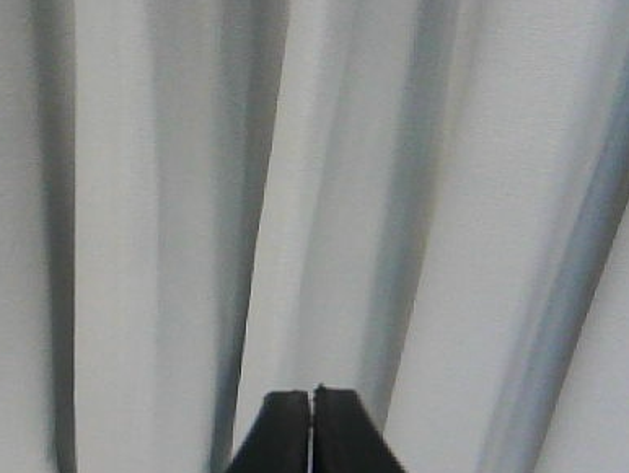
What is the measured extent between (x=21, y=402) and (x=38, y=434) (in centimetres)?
3.8

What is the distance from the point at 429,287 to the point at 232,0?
0.222m

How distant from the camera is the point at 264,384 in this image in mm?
575

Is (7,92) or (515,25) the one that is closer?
(515,25)

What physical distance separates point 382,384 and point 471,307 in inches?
4.46

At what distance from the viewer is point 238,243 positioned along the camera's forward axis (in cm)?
55.2

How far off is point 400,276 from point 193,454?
22.4 centimetres

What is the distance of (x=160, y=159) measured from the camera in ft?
1.610

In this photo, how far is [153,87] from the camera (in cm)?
46.7

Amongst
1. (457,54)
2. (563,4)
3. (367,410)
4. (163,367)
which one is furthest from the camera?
(367,410)

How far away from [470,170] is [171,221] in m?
0.191

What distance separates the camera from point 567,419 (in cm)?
58.4

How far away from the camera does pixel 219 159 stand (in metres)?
0.514

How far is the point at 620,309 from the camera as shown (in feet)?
1.738

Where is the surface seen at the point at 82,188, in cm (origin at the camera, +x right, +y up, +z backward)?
(-14.9, 3.1, -51.5)

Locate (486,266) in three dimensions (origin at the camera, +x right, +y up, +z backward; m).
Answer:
(0.111, -0.020, -0.519)

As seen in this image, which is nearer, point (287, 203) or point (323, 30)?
point (323, 30)

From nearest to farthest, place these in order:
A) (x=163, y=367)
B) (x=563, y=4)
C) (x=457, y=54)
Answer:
(x=563, y=4) → (x=457, y=54) → (x=163, y=367)

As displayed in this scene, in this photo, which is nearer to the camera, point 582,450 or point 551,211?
point 551,211

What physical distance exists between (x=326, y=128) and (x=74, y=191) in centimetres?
19.5

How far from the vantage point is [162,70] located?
464mm

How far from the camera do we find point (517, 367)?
57.3 centimetres

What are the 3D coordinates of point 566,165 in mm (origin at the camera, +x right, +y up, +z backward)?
(151, 42, -486)
